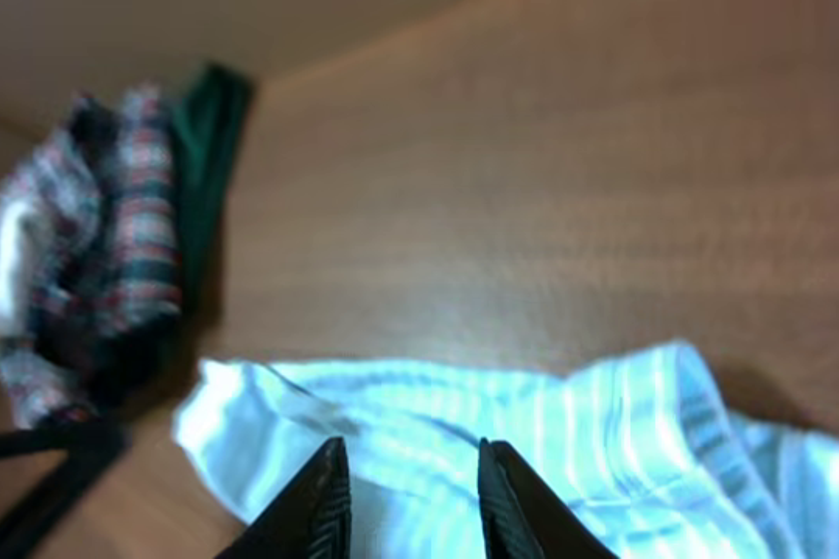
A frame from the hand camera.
Operator: Before grasping the cloth seen at (688, 480), what lateral and vertical alignment move is needed?
Robot: right by 3.1 inches; down by 1.8 inches
Operator: Still short of the cloth seen at (688, 480) after the jaws advance 0.8 inches straight ahead?
Robot: yes
